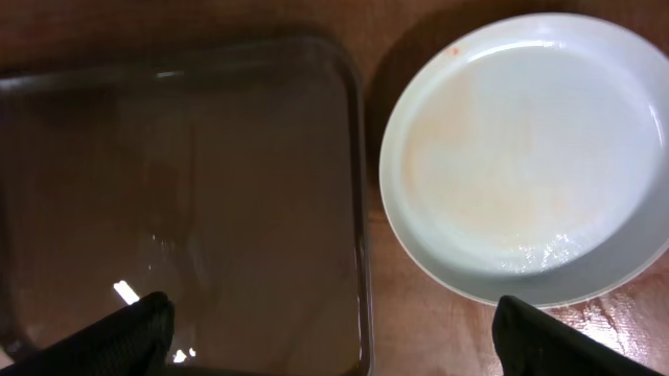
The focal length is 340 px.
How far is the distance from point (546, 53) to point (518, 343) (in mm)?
209

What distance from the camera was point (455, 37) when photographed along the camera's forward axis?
243 mm

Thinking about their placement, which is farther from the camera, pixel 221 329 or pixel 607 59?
pixel 221 329

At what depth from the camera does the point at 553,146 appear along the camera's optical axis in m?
0.234

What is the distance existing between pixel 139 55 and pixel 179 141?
3.31 inches

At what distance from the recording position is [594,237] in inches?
9.26

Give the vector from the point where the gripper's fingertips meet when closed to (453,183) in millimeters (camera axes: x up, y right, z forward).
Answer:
(37, 91, 157)

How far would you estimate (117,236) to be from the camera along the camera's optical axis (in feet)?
1.065

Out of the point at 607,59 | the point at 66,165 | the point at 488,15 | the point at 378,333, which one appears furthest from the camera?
the point at 66,165

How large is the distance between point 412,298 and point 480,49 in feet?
0.620

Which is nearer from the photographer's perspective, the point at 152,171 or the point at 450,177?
the point at 450,177

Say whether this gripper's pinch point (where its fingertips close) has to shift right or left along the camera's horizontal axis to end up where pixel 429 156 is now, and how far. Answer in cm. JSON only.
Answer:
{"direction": "right", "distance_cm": 7.2}

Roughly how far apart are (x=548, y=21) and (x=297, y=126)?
0.182m

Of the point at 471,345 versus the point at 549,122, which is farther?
the point at 471,345

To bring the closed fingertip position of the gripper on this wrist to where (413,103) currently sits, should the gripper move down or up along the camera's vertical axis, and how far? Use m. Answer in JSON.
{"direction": "up", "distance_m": 0.092}

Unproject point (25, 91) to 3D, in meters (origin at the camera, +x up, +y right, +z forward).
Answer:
(0.093, -0.299, 0.329)

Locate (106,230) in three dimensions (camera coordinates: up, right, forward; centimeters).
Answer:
(-4.2, -21.9, 32.7)

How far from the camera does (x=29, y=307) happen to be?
36.0 centimetres

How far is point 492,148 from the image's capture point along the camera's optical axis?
0.797 feet

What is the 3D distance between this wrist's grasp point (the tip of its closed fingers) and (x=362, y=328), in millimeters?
207

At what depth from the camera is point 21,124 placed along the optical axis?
335mm

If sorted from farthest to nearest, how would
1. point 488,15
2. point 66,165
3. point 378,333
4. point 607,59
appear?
point 66,165 > point 378,333 > point 488,15 > point 607,59

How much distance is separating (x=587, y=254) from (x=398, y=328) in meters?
0.148

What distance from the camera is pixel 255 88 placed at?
0.912 feet

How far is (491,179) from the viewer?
246mm

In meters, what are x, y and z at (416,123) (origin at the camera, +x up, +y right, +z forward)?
(0.045, 0.061, 0.244)

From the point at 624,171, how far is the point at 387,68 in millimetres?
177
